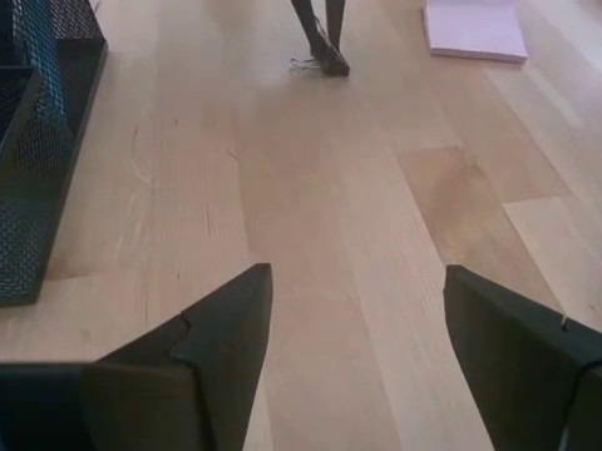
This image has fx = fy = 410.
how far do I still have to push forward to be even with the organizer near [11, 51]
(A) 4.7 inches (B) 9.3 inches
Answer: (A)
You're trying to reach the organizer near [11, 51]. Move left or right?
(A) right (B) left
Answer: (B)
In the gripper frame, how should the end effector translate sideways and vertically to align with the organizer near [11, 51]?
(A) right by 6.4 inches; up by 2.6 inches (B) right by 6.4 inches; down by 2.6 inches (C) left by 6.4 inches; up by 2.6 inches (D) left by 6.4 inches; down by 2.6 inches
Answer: (C)
